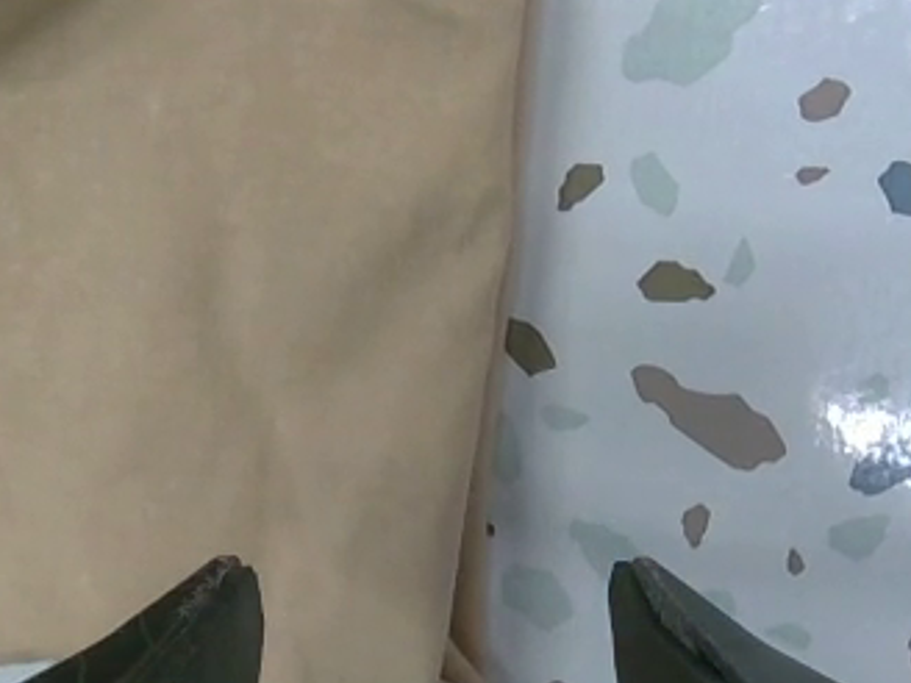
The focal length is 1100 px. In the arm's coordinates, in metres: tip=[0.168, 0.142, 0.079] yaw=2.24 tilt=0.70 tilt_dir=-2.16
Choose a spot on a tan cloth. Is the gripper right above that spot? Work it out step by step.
Tan cloth: pixel (20, 142)
Spot straight below the gripper: (527, 468)
Gap right in the picture ≈ -0.101 m
Gap up in the picture ≈ 0.064 m
Picture right, in the arm's axes = (cos(yaw), sin(yaw)) = (cos(2.24), sin(2.24)) = (-0.620, 0.784)
Picture up, in the arm's axes = (-sin(yaw), cos(yaw)) = (-0.784, -0.620)
Move = gap right * picture right + gap up * picture up = -0.101 * (-0.620, 0.784) + 0.064 * (-0.784, -0.620) = (0.012, -0.119) m
Goal = tip + move = (0.168, 0.142) + (0.012, -0.119) = (0.180, 0.023) m
Distance to move = sqrt(0.012^2 + (-0.119)^2) = 0.120 m
Lined up (within 0.02 m)? 0.120 >= 0.02, so no
